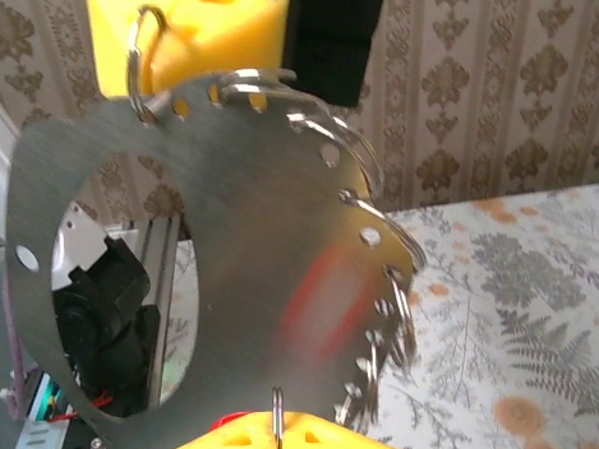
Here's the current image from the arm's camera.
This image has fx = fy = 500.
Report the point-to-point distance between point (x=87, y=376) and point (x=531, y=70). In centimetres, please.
69.6 centimeters

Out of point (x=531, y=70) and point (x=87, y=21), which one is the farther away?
point (x=531, y=70)

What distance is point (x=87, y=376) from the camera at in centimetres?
43.5 centimeters

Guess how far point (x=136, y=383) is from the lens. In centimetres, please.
47.4 centimeters

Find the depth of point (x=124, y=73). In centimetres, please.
11.1 centimeters

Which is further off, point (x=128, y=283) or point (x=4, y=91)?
point (x=4, y=91)

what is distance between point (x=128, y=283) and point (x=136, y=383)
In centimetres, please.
11.4 centimeters

